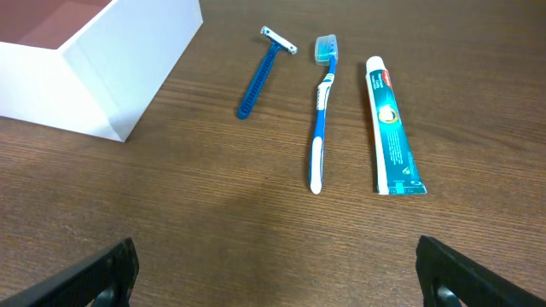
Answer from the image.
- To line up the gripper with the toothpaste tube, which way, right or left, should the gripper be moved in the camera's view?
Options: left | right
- right
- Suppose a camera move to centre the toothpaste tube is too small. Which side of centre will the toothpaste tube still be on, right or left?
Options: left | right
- right
